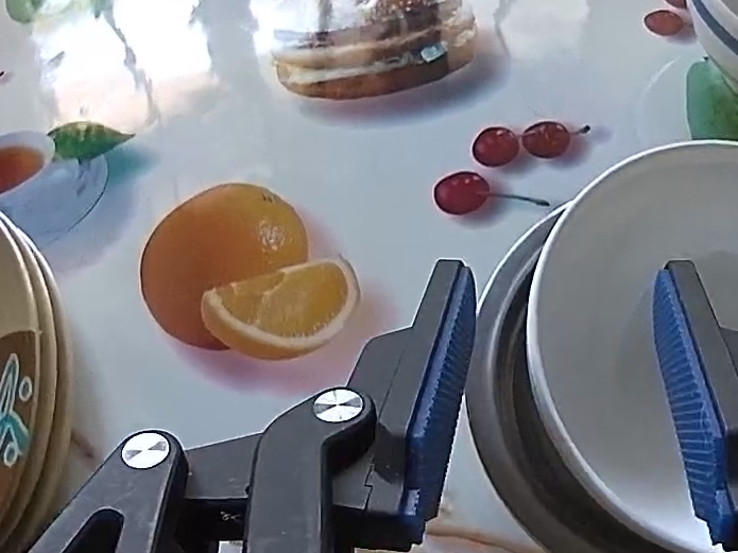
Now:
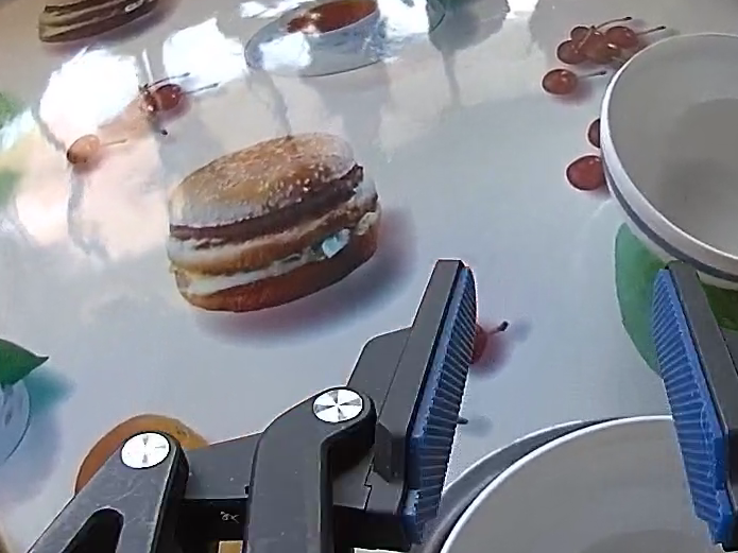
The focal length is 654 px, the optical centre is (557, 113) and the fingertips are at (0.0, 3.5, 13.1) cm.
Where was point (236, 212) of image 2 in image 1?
[340, 22]
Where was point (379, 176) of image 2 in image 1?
[476, 4]
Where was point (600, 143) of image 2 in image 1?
out of view
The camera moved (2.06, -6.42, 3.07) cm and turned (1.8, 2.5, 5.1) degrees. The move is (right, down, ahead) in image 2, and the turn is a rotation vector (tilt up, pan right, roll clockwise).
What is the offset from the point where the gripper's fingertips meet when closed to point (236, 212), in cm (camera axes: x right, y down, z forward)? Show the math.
In image 1: (340, 22)
Lens distortion: too large to triangulate
Estimated depth: about 24.8 cm
Right of the camera: about -13.5 cm
Down from the camera: about 4.1 cm
Offset = (right, down, depth) - fingertips = (-13.5, 4.1, 24.8) - (0.0, 3.5, 13.1) = (-13.5, 0.6, 11.7) cm
Between the fingers? no
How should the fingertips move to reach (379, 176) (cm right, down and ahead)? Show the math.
In image 1: (476, 4)
Lens distortion: small
Without the rotation = (476, 4) rotated by (-1.8, -2.5, -5.1) degrees = (439, 33)
Parallax in y = 33 - 176 = -143 px
Pixels from centre = 33 - 113 = -80 px
Depth = (focal length * move down - pixels from centre * move ahead) / parallax = (654 * (-6.42) - (-80) * 3.07) / (-143) = (-4198.68 - (-245.6)) / (-143) = -3953.08 / (-143) = 27.6 cm
Right of the camera: about -7.7 cm
Down from the camera: about 2.7 cm
Offset = (right, down, depth) - fingertips = (-7.7, 2.7, 27.6) - (0.0, 3.5, 13.1) = (-7.7, -0.8, 14.5) cm
Between the fingers? no
